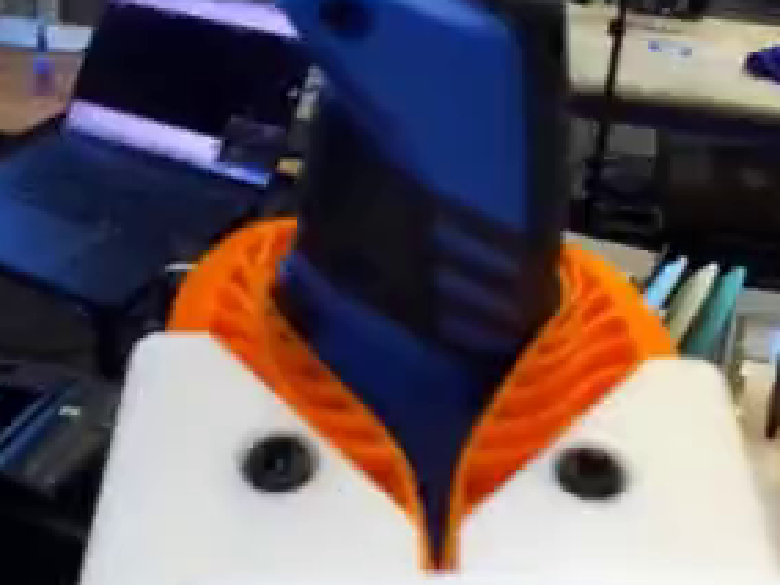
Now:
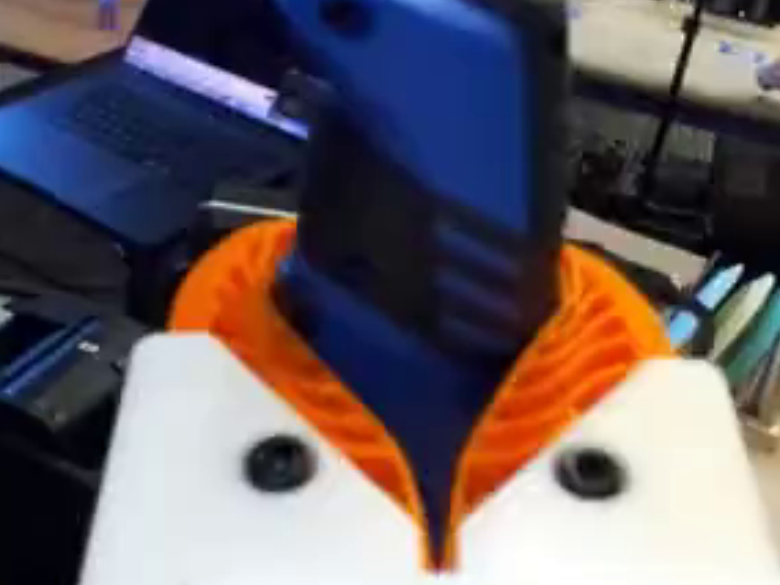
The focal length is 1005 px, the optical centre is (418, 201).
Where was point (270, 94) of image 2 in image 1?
[215, 143]
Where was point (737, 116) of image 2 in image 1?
[672, 108]
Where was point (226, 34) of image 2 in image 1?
[164, 89]
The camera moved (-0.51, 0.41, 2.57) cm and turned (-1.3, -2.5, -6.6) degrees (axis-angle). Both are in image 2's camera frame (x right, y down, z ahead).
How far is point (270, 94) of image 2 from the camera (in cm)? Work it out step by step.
Same point in image 1: (215, 143)
Lens distortion: small
With the camera's turn undone = (215, 143) rotated by (1.3, 2.5, 6.6) degrees = (269, 100)
Shift in y = 100 − 94 = 6 px, too small to triangulate
Estimated depth ≈ 105.8 cm
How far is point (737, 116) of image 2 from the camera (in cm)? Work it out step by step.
Same point in image 1: (672, 108)
Lens distortion: small
With the camera's turn undone = (672, 108) rotated by (1.3, 2.5, 6.6) degrees = (730, 117)
Shift in x = 730 − 737 = -7 px, too small to triangulate
Estimated depth ≈ 214.6 cm
